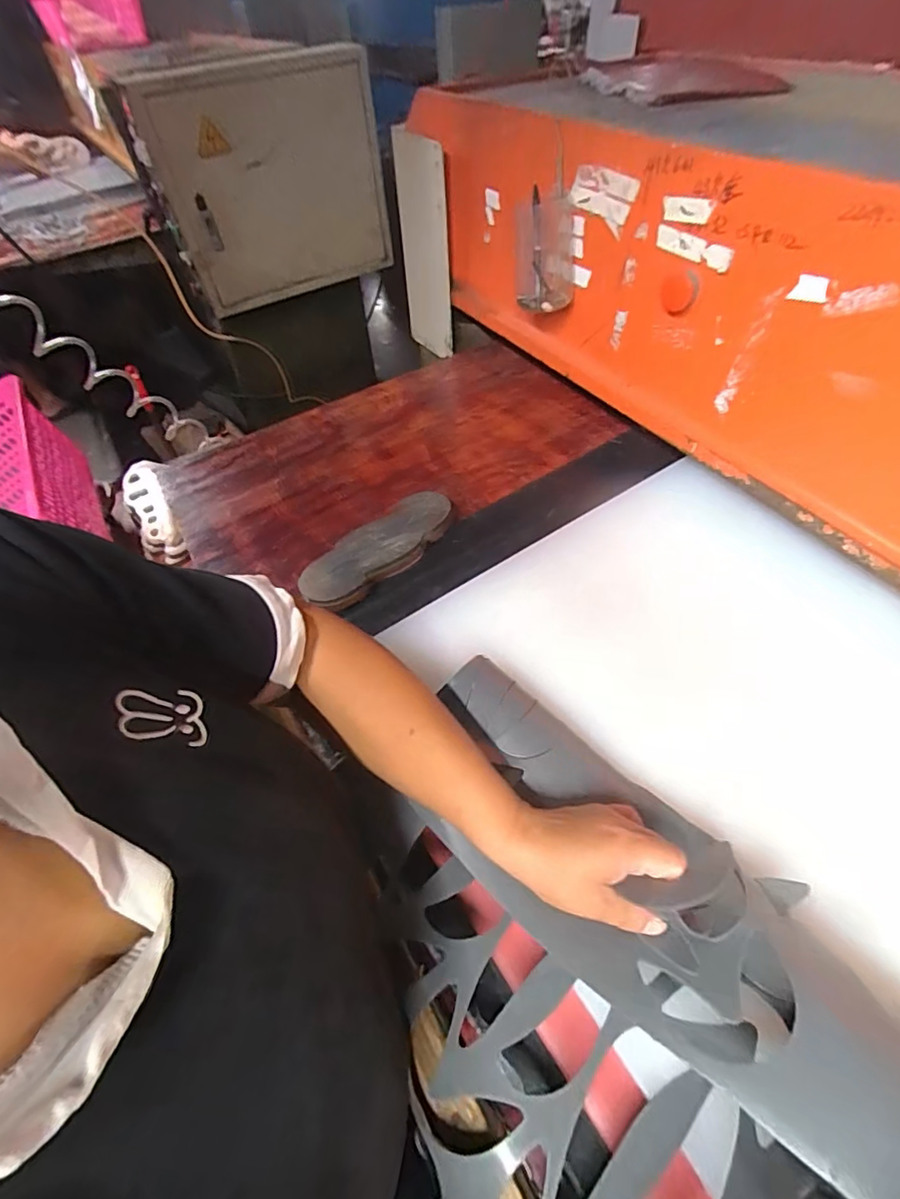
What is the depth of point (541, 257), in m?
0.626
